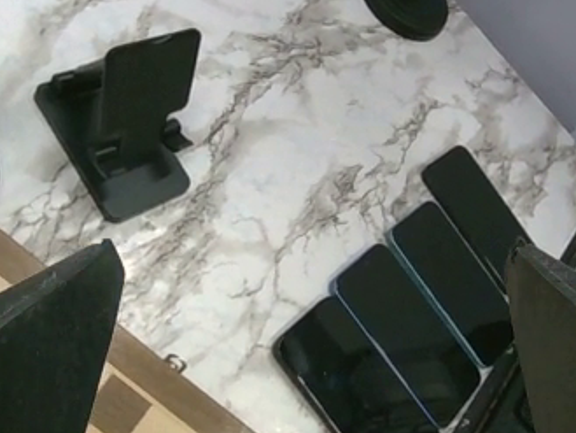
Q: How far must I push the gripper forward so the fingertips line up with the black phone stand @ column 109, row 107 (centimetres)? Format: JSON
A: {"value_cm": 22.2}
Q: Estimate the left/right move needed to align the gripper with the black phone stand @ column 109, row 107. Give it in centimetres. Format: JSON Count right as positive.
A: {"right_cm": -13.6}
